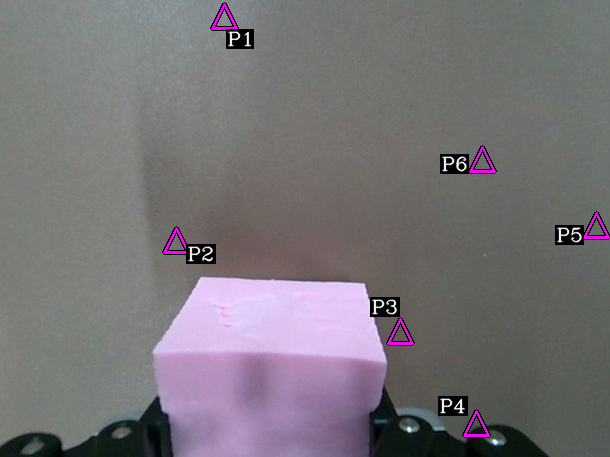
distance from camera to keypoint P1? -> Close to 15.6 centimetres.
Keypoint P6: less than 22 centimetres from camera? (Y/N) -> Y
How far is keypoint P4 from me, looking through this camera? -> Its depth is about 19.6 centimetres.
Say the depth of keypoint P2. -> Roughly 17.3 centimetres from the viewpoint.
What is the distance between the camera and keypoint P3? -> Depth: 18.5 centimetres.
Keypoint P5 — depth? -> That's 18.0 centimetres.
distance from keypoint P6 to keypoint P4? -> Somewhere around 11.3 centimetres.
